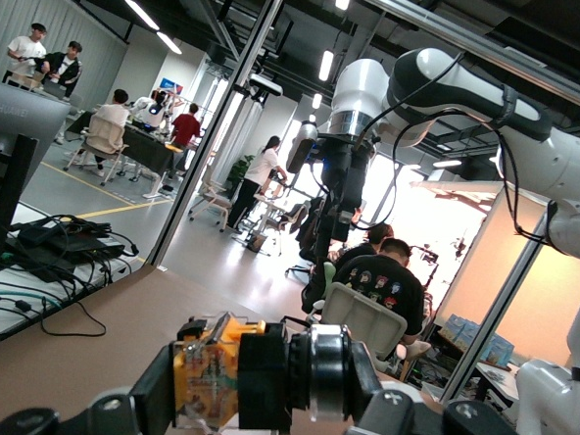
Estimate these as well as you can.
Along the camera's viewing axis, pixel (240,69) is forty-nine inches out.
The estimated depth of pixel (509,61) from the camera is fifty inches.
The distance from pixel (240,69) to pixel (509,61) is thirty-six inches.
Looking through the camera, pixel (59,218) is about forty-five inches away.
When pixel (56,124) and pixel (11,91) are compared by distance to the camera, the closer is pixel (11,91).
The depth of pixel (28,136) is thirty-seven inches.
